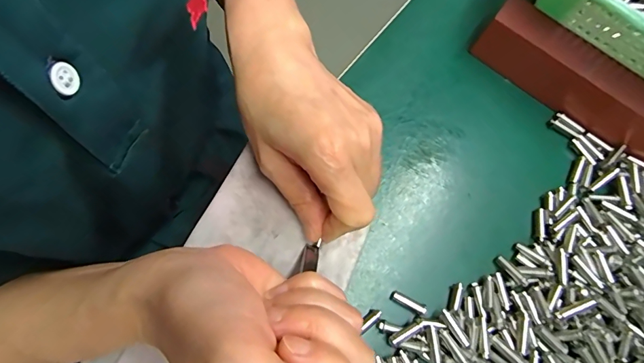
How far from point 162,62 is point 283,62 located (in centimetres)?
5.8

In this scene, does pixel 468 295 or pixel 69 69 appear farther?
pixel 468 295

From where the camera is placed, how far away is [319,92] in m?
0.20

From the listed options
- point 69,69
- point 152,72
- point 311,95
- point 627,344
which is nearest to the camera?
point 69,69

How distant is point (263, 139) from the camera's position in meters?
0.21

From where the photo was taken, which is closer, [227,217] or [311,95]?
[311,95]

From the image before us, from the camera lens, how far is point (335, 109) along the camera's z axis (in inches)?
7.77

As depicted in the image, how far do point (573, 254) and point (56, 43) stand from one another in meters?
0.27

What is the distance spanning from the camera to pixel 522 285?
231 millimetres

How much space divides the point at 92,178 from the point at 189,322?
8.1cm

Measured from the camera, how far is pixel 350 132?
7.56 inches

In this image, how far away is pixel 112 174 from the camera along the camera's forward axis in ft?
0.59

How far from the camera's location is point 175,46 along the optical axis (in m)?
0.18

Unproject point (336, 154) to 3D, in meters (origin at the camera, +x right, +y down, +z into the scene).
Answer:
(0.007, -0.012, 0.184)

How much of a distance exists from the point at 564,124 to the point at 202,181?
0.922 ft

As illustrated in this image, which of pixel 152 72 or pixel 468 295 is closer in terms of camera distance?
pixel 152 72

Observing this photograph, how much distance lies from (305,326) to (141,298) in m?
0.06

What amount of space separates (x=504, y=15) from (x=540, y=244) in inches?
5.69

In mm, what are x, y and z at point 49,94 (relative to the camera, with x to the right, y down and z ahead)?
(-88, -28, 128)

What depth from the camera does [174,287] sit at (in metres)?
0.14

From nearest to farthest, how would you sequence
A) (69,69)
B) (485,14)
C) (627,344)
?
(69,69) < (627,344) < (485,14)

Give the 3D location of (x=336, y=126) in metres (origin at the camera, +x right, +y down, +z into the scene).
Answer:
(0.007, -0.026, 0.191)

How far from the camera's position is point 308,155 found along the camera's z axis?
18.7 cm
